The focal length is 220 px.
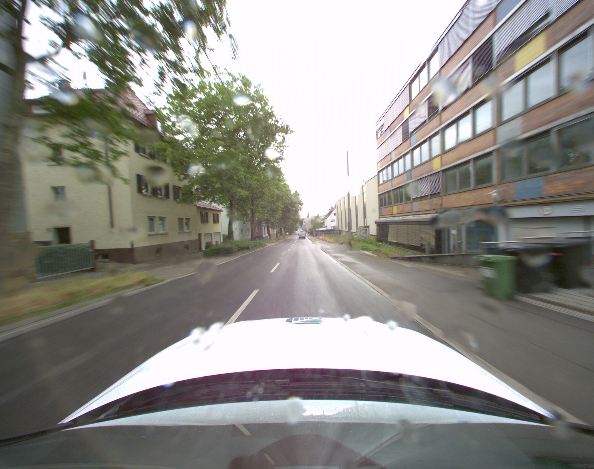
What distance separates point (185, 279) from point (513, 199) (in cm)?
1663

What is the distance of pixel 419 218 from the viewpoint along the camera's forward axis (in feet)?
67.9

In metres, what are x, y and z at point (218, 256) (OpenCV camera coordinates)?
(-6.24, 1.76, 16.66)

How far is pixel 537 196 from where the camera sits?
1086 cm

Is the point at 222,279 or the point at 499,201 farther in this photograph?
the point at 499,201

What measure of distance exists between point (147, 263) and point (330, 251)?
13.7 m

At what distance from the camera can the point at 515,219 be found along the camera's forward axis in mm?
12658

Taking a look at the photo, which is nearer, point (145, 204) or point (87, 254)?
point (87, 254)

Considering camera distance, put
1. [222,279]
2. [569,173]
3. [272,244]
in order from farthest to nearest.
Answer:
1. [272,244]
2. [569,173]
3. [222,279]

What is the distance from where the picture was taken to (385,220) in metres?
28.8

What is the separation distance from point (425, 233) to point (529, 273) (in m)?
16.3

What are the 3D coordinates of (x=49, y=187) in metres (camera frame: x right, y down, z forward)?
(-17.04, -3.04, 15.07)

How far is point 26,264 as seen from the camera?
9190 mm

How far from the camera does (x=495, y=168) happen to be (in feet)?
43.0

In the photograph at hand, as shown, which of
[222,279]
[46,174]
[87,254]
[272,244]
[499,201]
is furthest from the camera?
[272,244]

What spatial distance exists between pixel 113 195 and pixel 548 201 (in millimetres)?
24808

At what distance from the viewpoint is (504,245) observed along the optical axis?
5429mm

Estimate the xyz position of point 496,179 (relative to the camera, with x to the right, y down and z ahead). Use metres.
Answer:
(11.49, -3.11, 13.10)

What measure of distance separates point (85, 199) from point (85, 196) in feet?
0.66

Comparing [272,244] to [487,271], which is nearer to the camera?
[487,271]

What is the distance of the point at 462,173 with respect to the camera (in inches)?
705

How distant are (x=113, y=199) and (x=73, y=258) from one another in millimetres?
4906

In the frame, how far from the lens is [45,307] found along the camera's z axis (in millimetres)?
4362
